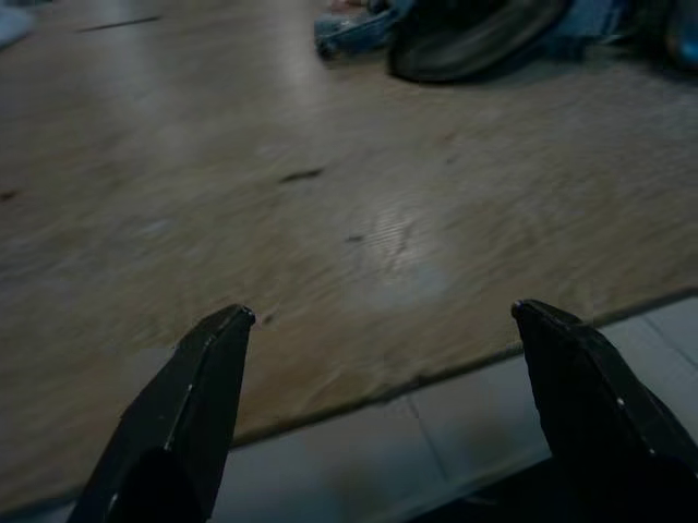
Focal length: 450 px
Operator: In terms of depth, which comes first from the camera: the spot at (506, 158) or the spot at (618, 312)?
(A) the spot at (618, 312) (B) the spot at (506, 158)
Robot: A
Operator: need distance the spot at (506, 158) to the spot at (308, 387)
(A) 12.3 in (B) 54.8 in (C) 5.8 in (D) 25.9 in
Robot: C
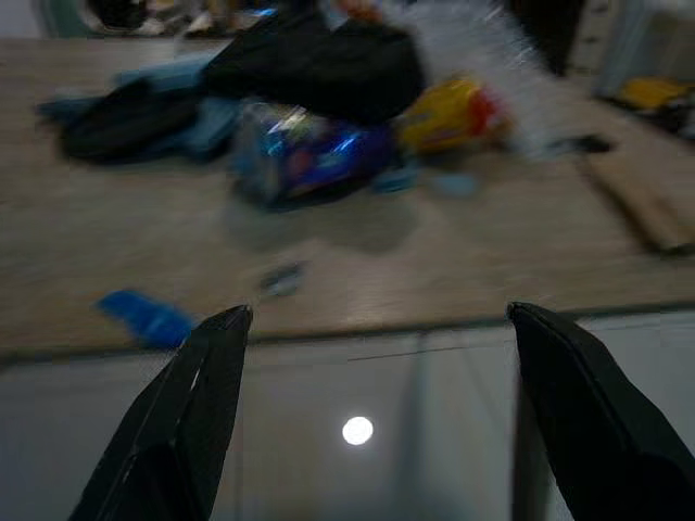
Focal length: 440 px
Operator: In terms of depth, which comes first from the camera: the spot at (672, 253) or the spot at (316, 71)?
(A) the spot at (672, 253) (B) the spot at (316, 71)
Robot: A
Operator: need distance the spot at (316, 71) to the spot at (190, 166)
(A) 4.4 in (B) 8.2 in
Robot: A
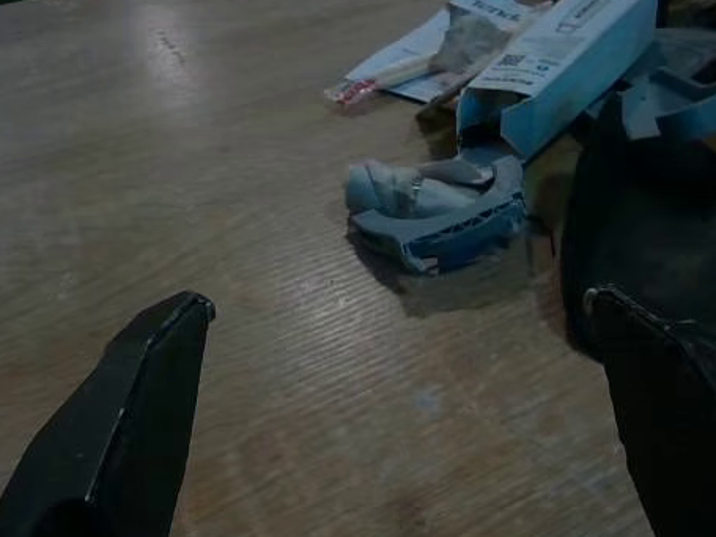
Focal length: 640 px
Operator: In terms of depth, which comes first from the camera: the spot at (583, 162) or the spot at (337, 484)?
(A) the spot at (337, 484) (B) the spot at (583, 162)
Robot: A
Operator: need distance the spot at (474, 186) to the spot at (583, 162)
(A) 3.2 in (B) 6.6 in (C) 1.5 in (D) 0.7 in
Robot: C
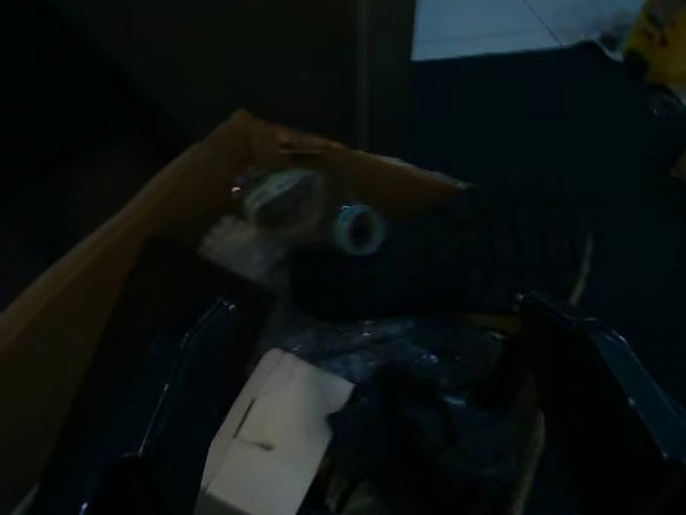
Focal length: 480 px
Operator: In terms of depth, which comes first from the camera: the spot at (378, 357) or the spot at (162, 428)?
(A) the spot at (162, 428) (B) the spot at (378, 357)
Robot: A
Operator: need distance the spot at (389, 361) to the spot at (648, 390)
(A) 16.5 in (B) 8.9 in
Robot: B
